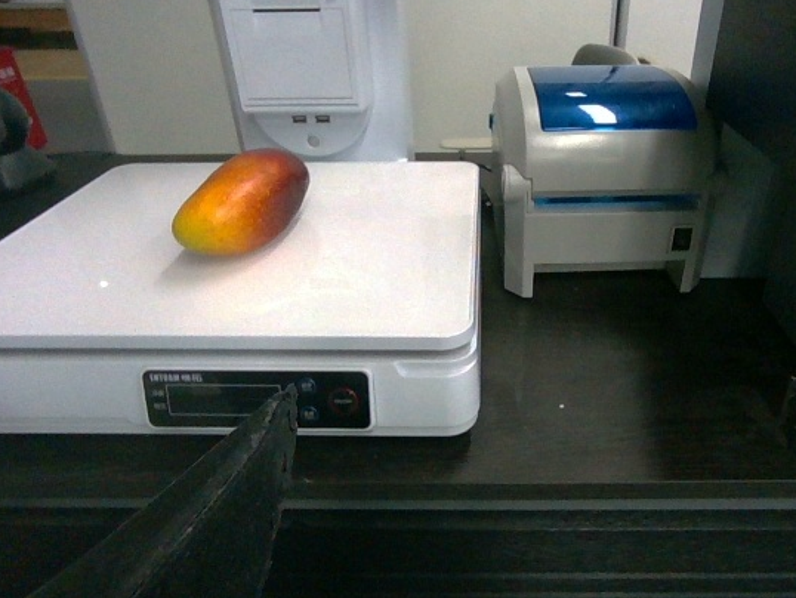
### How far to the side of the end effector does the scale at x=110, y=350 lie? Round it.
Left 22 cm.

### How far to the side of the end effector does the mango lie? Round it.
Left 17 cm.

### Checking: how far is the mango from my camera right now? Round it.
39 cm.

### Estimate the camera's range to the scale at x=110, y=350. Round it.
34 cm.

